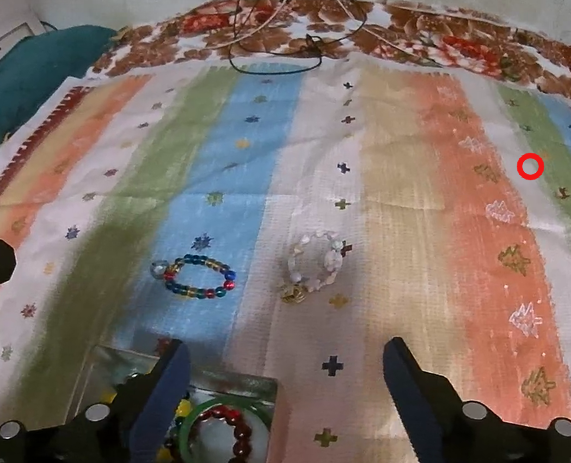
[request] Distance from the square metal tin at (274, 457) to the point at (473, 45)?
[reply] roughly 863 mm
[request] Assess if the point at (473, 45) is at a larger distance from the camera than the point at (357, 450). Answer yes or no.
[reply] yes
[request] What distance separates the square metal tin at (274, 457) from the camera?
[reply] roughly 182 mm
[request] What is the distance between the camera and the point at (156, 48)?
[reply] roughly 733 mm
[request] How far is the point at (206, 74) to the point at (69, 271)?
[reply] roughly 466 mm
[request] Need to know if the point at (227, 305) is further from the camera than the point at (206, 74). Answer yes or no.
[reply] no
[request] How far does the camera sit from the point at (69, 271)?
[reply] roughly 322 mm
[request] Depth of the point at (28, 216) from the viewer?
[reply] roughly 393 mm
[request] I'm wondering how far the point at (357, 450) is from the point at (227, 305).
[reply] roughly 163 mm
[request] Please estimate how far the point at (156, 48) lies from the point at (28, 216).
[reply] roughly 565 mm
